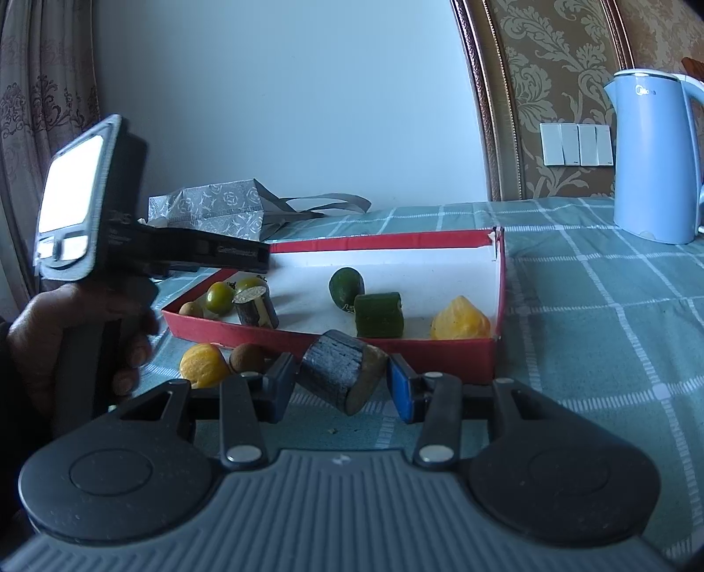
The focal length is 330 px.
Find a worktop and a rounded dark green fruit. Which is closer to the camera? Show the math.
Worktop: pixel (616, 330), depth ≈ 17.9 cm
Rounded dark green fruit: pixel (346, 287), depth ≈ 28.9 cm
Comparison: 17.9 < 28.9
Answer: worktop
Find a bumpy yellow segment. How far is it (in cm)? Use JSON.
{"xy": [460, 324], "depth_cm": 19.7}
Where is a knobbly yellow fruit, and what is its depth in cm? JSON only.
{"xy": [205, 364], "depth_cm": 22.9}
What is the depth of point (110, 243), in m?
0.13
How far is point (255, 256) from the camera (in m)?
0.21
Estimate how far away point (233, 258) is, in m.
0.20
